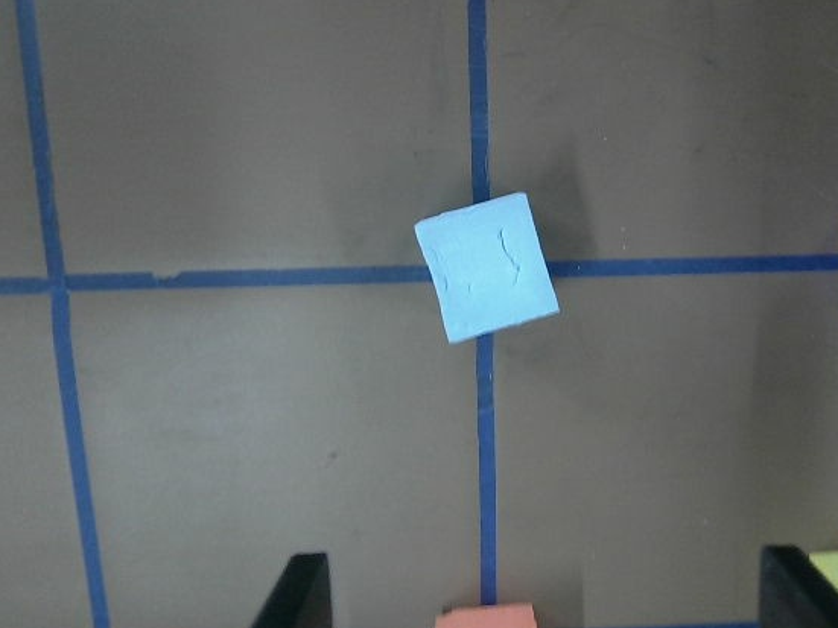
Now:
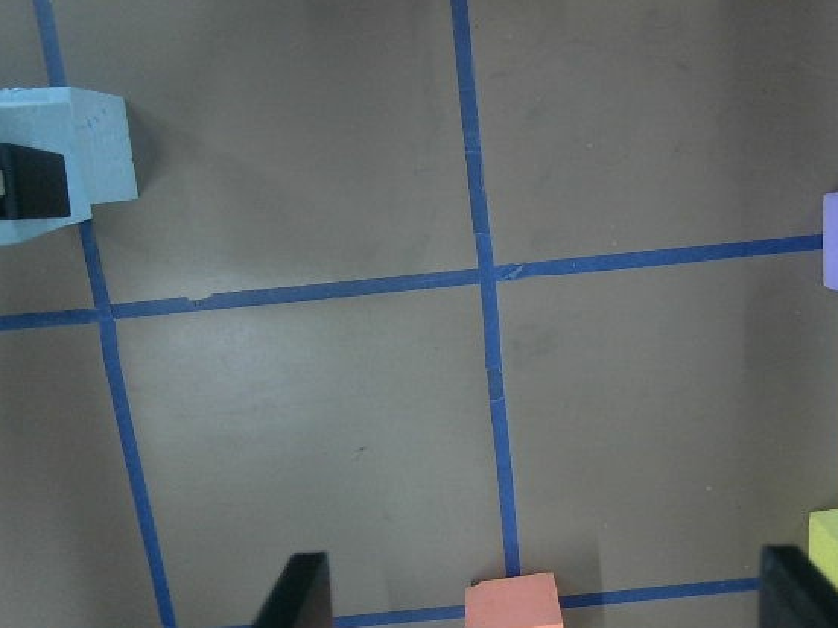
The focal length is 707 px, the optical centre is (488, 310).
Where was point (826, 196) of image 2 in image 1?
out of view
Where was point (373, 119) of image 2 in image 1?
[373, 93]
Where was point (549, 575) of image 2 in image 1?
[528, 607]
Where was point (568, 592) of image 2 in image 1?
[547, 627]
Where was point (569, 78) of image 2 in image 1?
[588, 65]
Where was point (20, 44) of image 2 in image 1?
out of view
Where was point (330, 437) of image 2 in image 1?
[299, 439]
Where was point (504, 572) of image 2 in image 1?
[478, 601]
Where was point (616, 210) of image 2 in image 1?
[628, 212]
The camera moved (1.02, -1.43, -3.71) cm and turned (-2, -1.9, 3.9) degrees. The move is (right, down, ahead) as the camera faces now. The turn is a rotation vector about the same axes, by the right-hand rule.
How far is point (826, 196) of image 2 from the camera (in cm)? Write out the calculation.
Match in image 1: out of view, so can't triangulate
Depth ≈ 43.5 cm
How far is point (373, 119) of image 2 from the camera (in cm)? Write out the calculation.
Match in image 1: (373, 93)
Lens distortion: small
Without the rotation = (373, 93) rotated by (2, 1.9, -3.9) degrees = (380, 75)
Disparity in y = 75 - 119 = -44 px
Pixels from centre = 75 - 310 = -235 px
Depth = (focal length * move down - pixels from centre * move ahead) / disparity = (707 * (-1.43) - (-235) * (-3.71)) / (-44) = (-1011.01 - 871.85) / (-44) = -1882.86 / (-44) = 42.8 cm
